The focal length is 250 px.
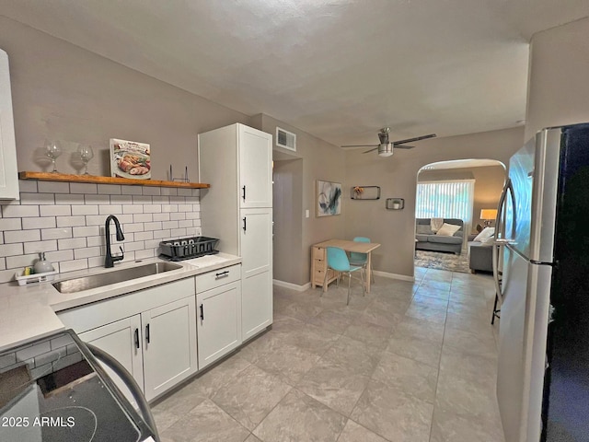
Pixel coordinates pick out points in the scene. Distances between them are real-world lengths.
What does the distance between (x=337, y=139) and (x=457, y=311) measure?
300cm

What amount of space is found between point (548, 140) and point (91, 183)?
8.46 ft

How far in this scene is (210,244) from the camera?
2287 mm

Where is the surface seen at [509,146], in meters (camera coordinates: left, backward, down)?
(-2.97, -3.44, -1.02)

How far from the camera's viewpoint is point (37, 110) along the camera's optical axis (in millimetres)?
1556

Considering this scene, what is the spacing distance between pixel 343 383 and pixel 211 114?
271cm

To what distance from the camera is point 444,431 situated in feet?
4.92

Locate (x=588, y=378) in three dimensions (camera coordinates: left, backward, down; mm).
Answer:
(-1136, -960, 610)

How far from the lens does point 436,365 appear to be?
2105 millimetres

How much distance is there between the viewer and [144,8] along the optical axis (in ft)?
4.50

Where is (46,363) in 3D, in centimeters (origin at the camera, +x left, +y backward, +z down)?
(78, -78, 45)

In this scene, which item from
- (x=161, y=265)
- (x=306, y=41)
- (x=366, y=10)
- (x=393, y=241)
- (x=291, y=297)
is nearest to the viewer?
(x=366, y=10)

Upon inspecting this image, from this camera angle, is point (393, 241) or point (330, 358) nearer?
point (330, 358)

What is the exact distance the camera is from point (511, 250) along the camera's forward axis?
138 centimetres

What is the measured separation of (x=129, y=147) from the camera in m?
1.83

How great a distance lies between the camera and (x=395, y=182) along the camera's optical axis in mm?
4395

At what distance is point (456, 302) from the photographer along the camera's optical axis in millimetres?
3389

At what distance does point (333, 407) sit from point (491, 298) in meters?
3.13

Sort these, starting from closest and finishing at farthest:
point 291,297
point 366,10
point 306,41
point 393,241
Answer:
1. point 366,10
2. point 306,41
3. point 291,297
4. point 393,241

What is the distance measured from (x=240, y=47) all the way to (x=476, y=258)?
204 inches

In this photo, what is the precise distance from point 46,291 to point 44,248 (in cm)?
40

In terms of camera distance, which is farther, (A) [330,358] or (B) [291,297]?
(B) [291,297]

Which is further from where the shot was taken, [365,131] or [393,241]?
[393,241]
